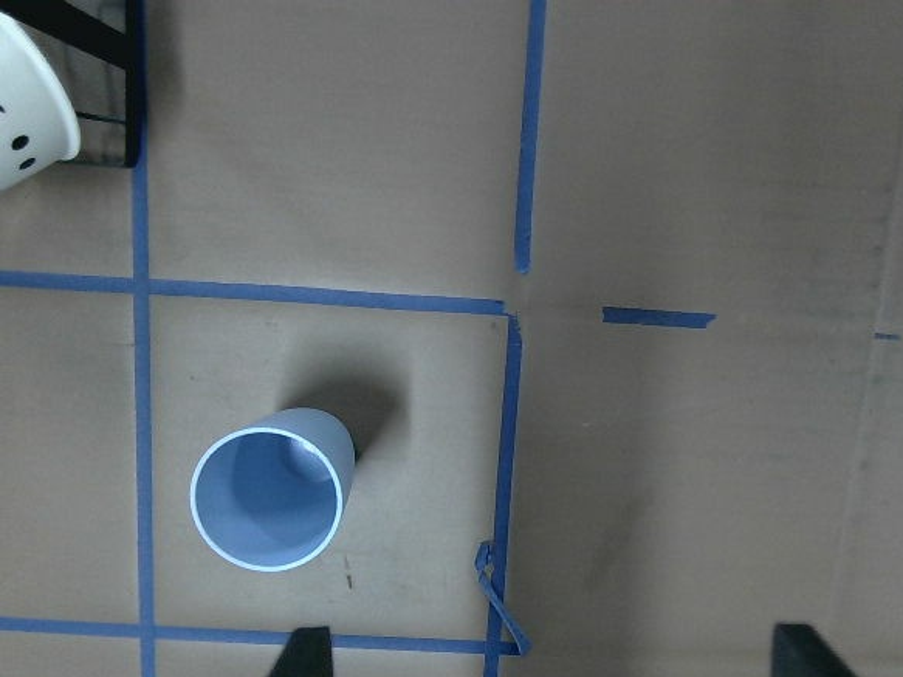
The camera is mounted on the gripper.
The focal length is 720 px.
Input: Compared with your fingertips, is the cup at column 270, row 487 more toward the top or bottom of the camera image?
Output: Top.
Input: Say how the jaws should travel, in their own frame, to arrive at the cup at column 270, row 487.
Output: 15.8 centimeters to the left / 4.4 centimeters down / 28.9 centimeters forward.
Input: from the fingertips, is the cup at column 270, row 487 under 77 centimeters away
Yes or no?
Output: Yes.
